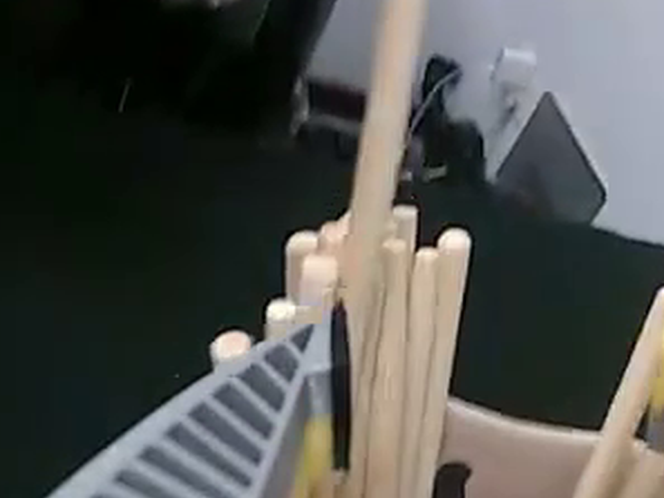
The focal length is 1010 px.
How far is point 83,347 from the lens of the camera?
351mm

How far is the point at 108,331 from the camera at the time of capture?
0.358 metres

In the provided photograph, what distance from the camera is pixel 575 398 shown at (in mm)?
412

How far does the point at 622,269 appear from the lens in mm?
480

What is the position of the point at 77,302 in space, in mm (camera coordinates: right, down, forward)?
(-88, 18, 362)

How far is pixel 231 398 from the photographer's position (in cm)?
10.8

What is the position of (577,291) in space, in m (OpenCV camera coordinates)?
(0.111, 0.019, 0.457)

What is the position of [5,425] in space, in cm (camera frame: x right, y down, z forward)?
(-9.8, 5.3, 32.3)

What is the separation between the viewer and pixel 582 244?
0.484 meters

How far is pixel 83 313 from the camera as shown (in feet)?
1.182

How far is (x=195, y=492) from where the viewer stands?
95mm

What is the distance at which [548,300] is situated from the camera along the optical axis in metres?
0.445
